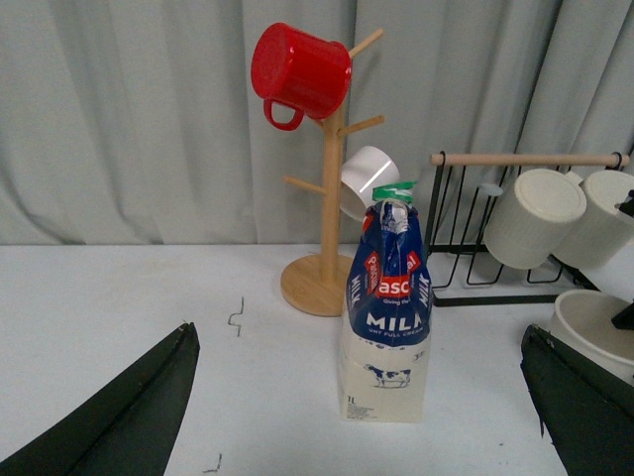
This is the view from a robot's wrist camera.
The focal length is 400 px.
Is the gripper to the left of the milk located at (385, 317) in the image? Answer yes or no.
yes
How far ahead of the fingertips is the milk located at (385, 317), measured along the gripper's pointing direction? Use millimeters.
139 millimeters
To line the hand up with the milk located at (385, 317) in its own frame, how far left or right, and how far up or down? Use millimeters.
40 millimeters right, then 116 millimeters down
